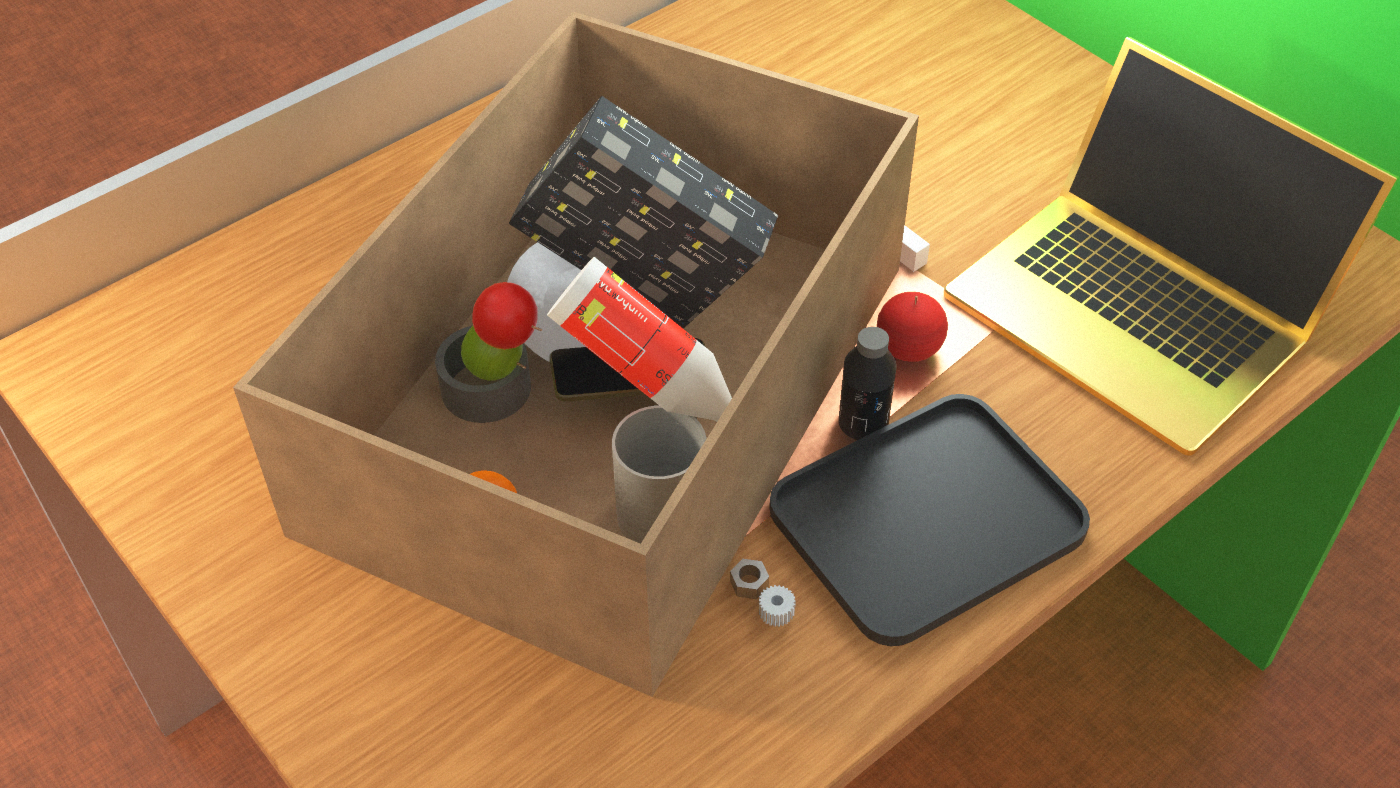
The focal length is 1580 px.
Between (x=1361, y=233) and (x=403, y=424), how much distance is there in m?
0.993

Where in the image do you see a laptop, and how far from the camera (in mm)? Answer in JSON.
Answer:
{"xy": [1179, 250], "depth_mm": 1744}

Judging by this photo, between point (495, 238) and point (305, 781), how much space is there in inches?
24.46

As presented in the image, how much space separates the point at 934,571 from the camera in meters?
1.496

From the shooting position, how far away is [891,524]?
1532mm

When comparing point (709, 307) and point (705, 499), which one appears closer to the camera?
point (705, 499)

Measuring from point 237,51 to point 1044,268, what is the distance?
7.260 ft

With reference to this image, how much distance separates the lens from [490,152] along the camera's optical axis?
1630 millimetres

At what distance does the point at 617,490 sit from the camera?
58.37 inches

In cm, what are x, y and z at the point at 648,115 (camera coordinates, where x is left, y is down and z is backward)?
(5.7, -31.0, -175.9)

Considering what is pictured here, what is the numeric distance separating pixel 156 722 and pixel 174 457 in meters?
0.871

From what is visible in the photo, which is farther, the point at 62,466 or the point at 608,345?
the point at 62,466

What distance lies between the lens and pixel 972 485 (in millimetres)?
1563

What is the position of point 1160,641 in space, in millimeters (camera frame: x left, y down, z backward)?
(-705, 379, -2419)

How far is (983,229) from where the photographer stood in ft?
5.931

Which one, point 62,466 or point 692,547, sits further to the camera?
point 62,466

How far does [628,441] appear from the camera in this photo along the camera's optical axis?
1.497 meters

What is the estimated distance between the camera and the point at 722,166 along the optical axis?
5.781ft
